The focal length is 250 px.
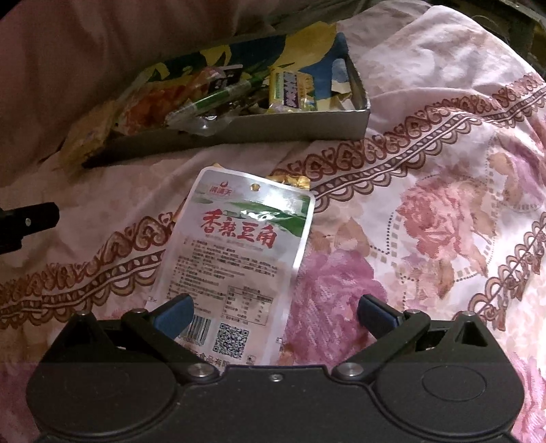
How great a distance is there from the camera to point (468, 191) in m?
0.20

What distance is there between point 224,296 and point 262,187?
8.8 cm

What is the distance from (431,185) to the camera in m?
0.21

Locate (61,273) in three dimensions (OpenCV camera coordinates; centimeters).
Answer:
(-19.1, 3.4, 16.6)

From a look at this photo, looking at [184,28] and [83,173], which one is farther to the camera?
[184,28]

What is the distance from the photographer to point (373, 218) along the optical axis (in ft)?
0.66

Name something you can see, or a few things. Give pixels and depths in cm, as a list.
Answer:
- grey box [238, 131]: 21.8 cm
- white snack pouch [238, 258]: 17.2 cm

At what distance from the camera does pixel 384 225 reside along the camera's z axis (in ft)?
0.65

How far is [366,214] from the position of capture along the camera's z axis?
19.9 cm

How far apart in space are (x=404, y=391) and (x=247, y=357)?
12.2 cm

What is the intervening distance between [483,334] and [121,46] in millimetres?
548

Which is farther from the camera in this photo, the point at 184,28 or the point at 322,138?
the point at 184,28

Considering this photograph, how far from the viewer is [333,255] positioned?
6.80 inches

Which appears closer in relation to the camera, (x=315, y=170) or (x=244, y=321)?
(x=244, y=321)

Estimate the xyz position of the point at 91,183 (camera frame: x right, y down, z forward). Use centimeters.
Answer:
(-19.4, -5.5, 21.5)

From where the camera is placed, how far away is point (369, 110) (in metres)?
0.19

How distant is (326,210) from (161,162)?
154 millimetres

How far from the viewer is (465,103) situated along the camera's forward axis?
0.714 feet
